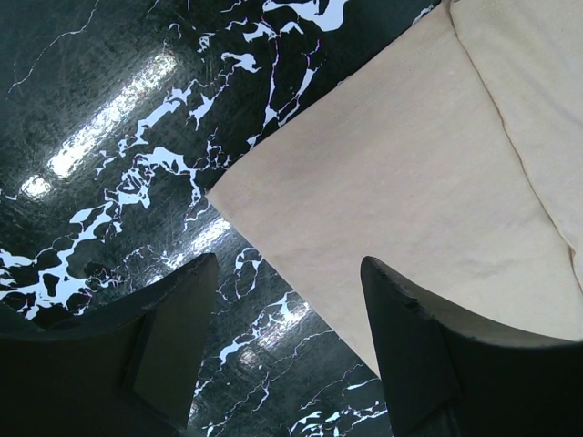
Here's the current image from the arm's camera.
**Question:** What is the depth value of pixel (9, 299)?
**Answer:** 23.8cm

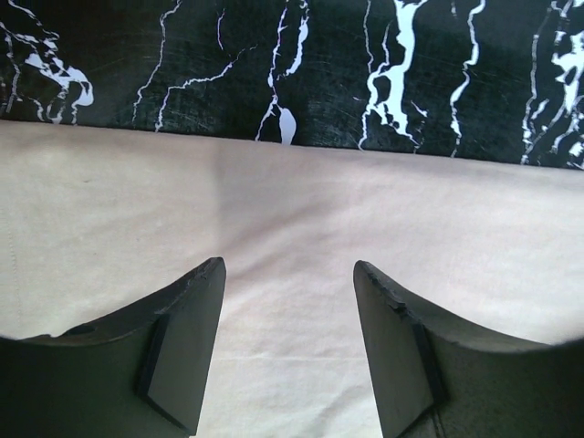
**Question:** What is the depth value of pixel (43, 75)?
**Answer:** 16.3cm

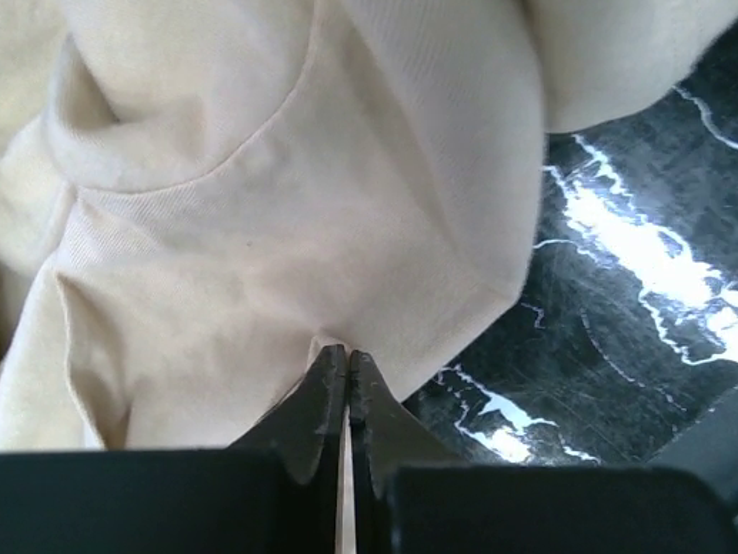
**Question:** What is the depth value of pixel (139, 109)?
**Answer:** 14.1cm

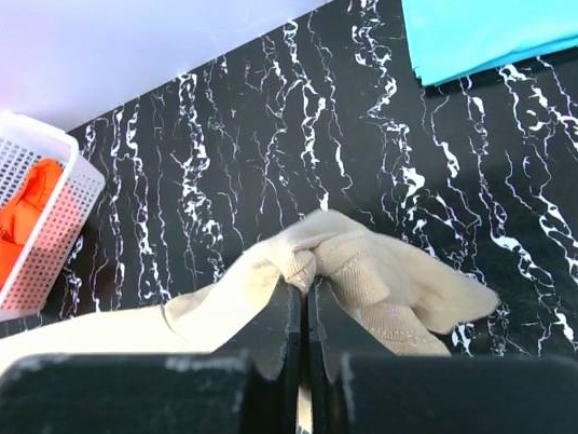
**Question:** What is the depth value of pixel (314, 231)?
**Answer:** 15.0cm

